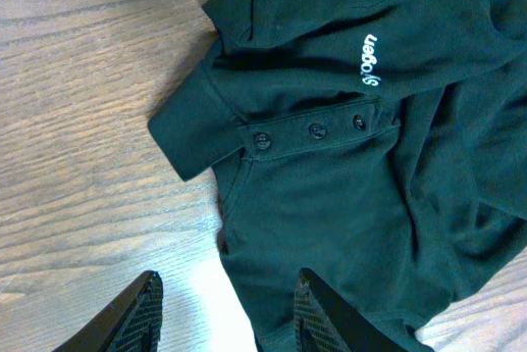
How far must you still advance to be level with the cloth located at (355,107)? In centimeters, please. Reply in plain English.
For the fingertips to be even with the cloth located at (355,107), the arm must advance 17.7 cm.
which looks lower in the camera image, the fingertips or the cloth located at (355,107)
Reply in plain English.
The fingertips are lower in the camera image.
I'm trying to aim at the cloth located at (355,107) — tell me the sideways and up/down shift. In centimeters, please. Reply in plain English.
Lining the jaws up with the cloth located at (355,107) requires a translation of 10.3 cm right and 0.3 cm up.
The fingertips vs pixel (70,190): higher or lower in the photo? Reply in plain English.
The fingertips are lower in the photo.
